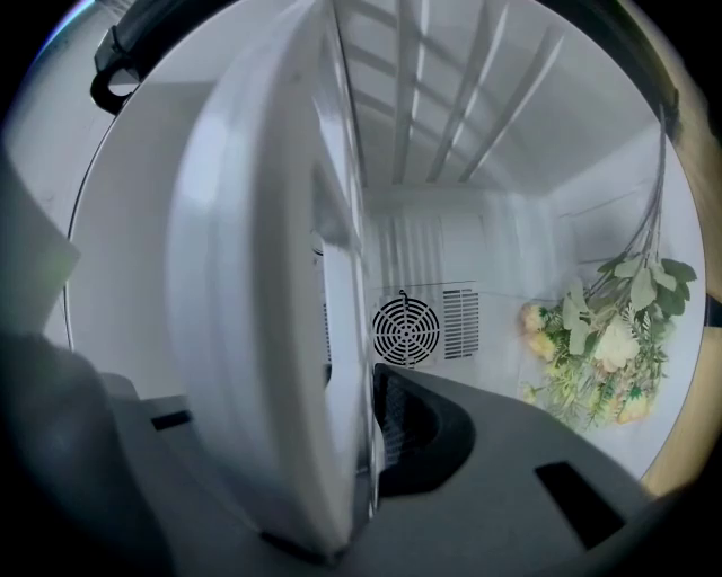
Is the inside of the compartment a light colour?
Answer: Yes, it's white.
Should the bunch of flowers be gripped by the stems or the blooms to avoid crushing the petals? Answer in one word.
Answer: Stems
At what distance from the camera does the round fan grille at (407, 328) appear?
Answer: 194 millimetres
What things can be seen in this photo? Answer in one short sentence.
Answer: There is a white compartment with a round fan grille and a slotted vent, a bunch of flowers, and part of a grey gripper.
